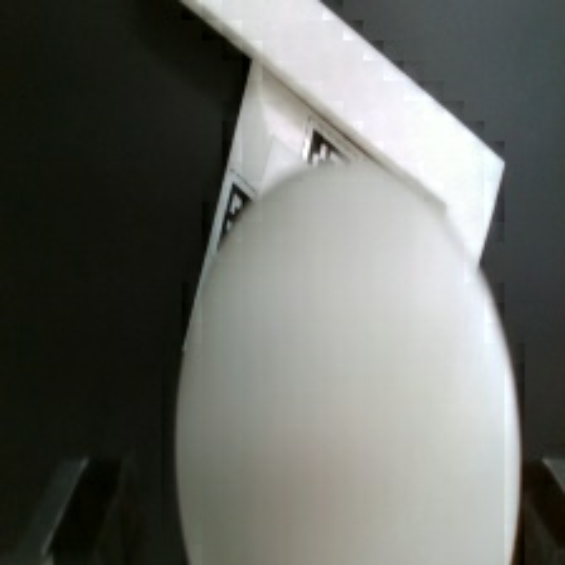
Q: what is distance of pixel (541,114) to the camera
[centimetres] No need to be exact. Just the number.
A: 20
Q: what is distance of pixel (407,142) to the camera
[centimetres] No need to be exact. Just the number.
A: 17
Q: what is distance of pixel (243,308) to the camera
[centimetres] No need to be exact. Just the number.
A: 8
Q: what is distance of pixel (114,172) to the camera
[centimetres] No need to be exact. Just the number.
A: 19
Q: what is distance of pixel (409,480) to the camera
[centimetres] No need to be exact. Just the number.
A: 8
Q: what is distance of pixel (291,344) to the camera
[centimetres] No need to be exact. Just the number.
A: 7
